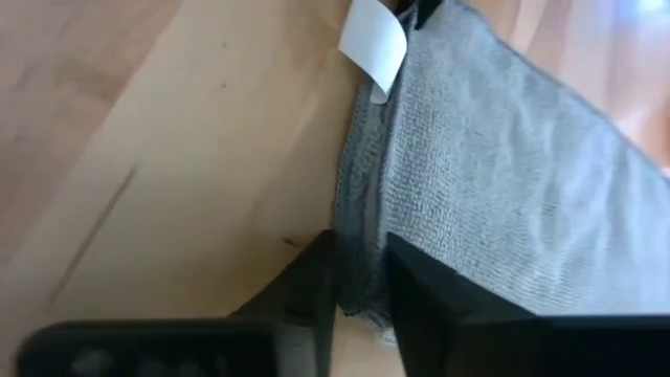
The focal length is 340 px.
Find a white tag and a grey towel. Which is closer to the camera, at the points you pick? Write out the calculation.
White tag: at (373, 40), depth ~ 11.2 cm
Grey towel: at (492, 171), depth ~ 14.3 cm
Comparison: 11.2 < 14.3
Answer: white tag
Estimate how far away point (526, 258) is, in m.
0.146
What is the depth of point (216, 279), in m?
0.092
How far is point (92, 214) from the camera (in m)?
0.080
